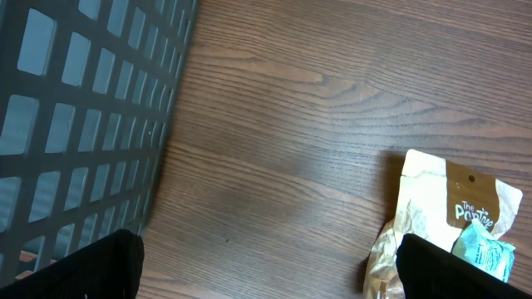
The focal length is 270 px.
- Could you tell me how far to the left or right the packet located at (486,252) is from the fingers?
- right by 19.5 centimeters
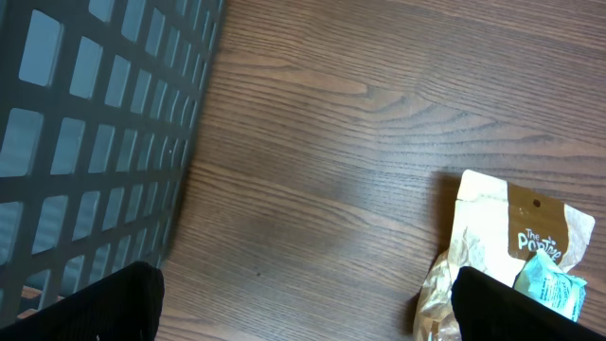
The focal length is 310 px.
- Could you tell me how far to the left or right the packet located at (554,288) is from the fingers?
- right by 19.5 centimeters
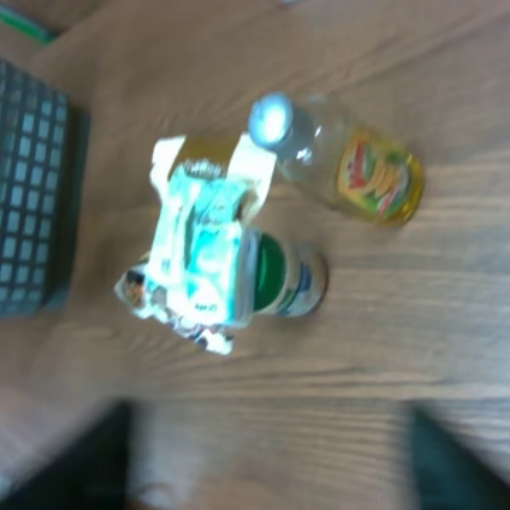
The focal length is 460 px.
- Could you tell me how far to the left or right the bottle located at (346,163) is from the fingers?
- right by 3.9 centimeters
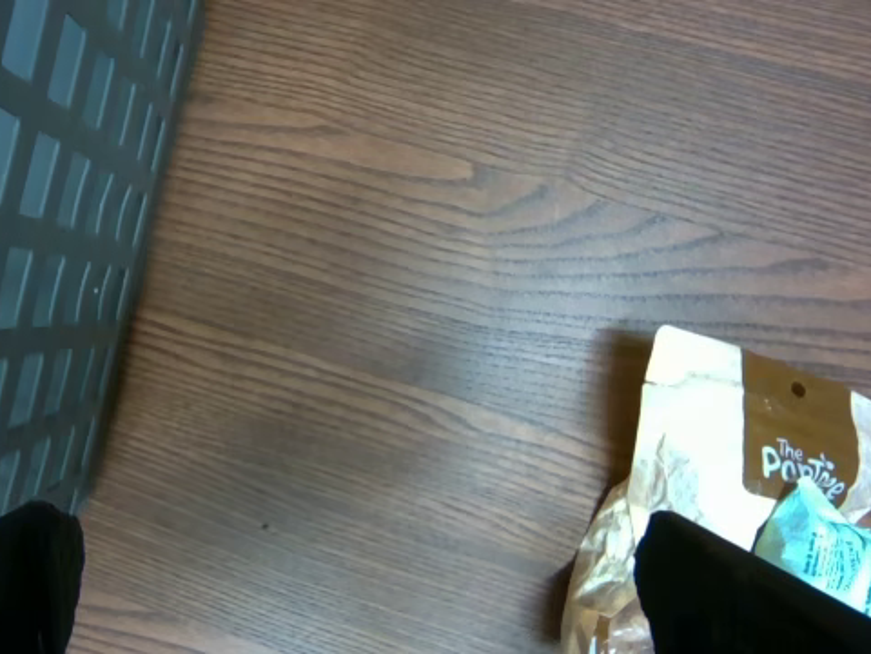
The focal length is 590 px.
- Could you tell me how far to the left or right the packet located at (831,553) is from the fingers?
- right by 19.5 centimeters
